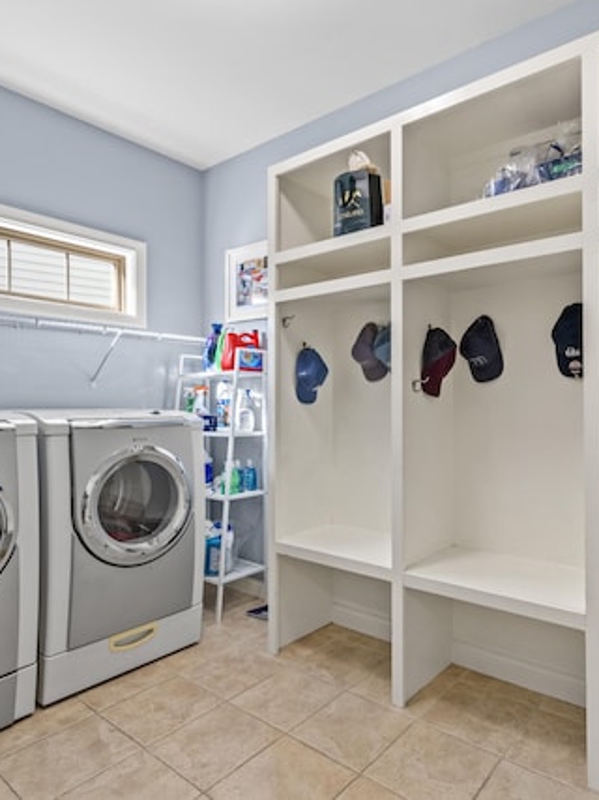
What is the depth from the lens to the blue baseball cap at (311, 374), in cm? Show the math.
Edges: (305, 343), (305, 405)
Actual size parallel to the image plane ≈ 30.1 cm
Size in pixels = 405 − 343 = 62 px
Focal length ≈ 530 px
Depth = focal length × actual size ÷ size in pixels = 530 × 30.1 ÷ 62 = 257.3 cm
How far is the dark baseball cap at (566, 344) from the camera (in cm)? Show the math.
Edges: (568, 304), (568, 378)
Actual size parallel to the image plane ≈ 28.4 cm
Size in pixels = 378 − 304 = 74 px
Depth = focal length × actual size ÷ size in pixels = 530 × 28.4 ÷ 74 = 203.4 cm
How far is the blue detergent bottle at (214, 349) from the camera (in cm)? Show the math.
Edges: (216, 322), (207, 370)
Actual size parallel to the image plane ≈ 29.3 cm
Size in pixels = √((216 − 207)² + (370 − 322)²) = 49 px
Depth = focal length × actual size ÷ size in pixels = 530 × 29.3 ÷ 49 = 316.9 cm
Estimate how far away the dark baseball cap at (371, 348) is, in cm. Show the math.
Edges: (371, 321), (371, 382)
Actual size parallel to the image plane ≈ 29.9 cm
Size in pixels = 382 − 321 = 61 px
Depth = focal length × actual size ÷ size in pixels = 530 × 29.9 ÷ 61 = 259.8 cm
